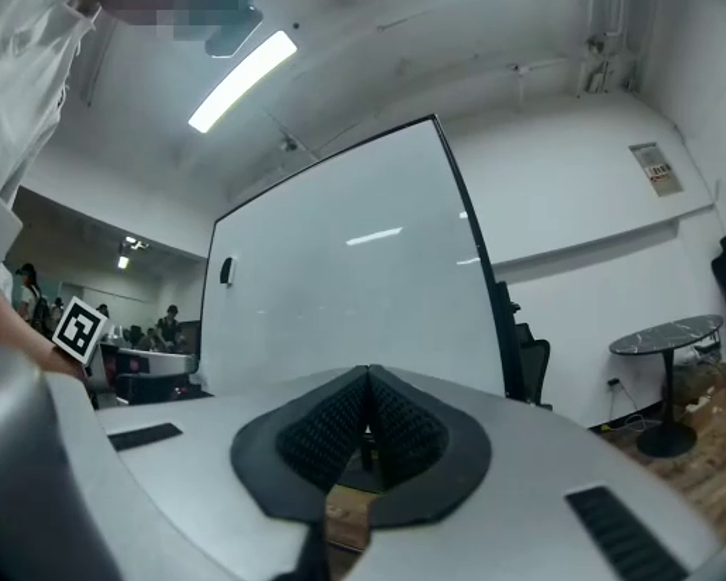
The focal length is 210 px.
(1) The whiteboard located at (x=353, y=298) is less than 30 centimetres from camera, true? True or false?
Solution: False
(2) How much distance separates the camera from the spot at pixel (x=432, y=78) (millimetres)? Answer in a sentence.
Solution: The spot at pixel (x=432, y=78) is at a depth of 1478 millimetres.
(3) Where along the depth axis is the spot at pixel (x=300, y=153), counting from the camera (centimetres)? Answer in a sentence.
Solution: The estimated depth of the spot at pixel (x=300, y=153) from the camera is 222.1 centimetres.
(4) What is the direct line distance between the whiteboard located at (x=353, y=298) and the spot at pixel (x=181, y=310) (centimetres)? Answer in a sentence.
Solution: In the real scene, the whiteboard located at (x=353, y=298) and the spot at pixel (x=181, y=310) are separated by 400.7 centimetres, point to point.
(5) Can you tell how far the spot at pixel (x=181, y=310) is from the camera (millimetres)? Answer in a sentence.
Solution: Measured from the camera, the spot at pixel (x=181, y=310) is 3096 millimetres away.
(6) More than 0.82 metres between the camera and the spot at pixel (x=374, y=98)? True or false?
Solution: True
